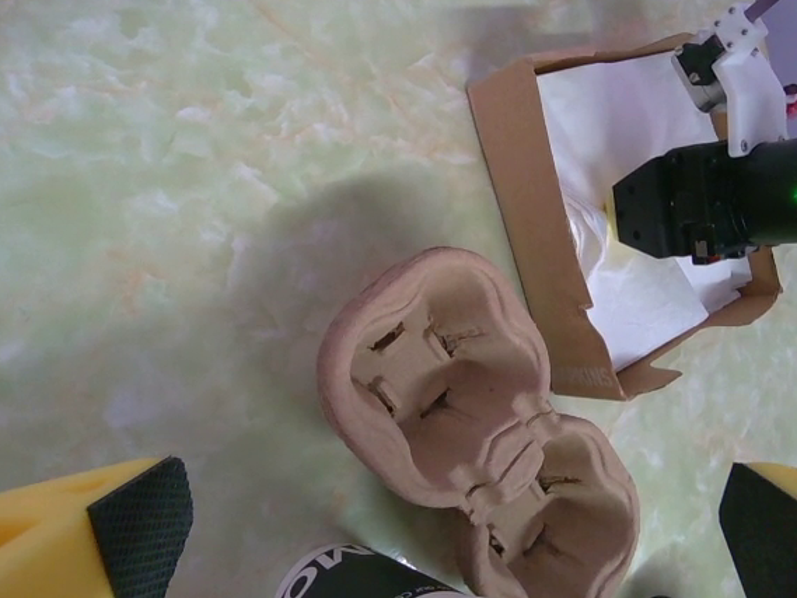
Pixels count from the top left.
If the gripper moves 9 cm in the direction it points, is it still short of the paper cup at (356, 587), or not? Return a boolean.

false

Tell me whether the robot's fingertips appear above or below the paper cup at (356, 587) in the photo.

above

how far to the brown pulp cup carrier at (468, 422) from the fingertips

18.5 cm

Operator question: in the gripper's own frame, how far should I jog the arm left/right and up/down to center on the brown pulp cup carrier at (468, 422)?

right 0.7 cm; down 12.4 cm

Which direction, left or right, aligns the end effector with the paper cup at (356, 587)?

left

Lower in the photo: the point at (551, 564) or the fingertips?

the point at (551, 564)

